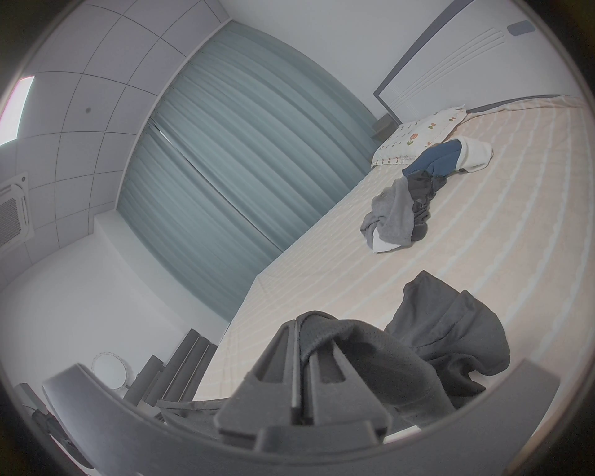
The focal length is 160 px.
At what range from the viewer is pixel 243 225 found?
1739mm

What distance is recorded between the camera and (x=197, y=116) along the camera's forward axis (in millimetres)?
1341

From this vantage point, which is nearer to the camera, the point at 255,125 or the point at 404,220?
the point at 404,220

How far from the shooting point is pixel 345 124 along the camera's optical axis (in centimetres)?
132.7

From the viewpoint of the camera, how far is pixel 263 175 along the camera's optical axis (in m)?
1.54

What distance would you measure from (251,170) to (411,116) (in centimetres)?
148.6

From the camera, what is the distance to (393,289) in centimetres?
31.6

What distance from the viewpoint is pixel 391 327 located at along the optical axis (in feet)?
0.74

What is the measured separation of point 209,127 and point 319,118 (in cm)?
117.0

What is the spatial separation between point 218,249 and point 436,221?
2062 millimetres

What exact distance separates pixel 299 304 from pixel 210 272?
1.91m

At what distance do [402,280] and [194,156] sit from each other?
209.4 cm

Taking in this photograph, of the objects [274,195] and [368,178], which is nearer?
[368,178]

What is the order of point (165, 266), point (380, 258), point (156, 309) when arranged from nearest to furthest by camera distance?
point (380, 258) → point (156, 309) → point (165, 266)

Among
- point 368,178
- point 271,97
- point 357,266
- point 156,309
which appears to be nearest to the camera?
point 357,266

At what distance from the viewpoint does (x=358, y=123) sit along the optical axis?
4.319 feet

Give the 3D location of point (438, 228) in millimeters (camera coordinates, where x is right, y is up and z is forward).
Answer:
(348, 24, 316)

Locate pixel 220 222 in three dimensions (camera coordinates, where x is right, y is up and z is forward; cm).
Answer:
(-88.2, 18.5, 175.0)

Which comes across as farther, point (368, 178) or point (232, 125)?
point (232, 125)

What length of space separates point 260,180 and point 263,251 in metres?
0.78

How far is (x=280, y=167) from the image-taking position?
1505mm

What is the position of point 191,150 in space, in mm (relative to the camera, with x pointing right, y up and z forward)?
(-1192, 994, 1475)

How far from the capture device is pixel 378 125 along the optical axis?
48.70 inches
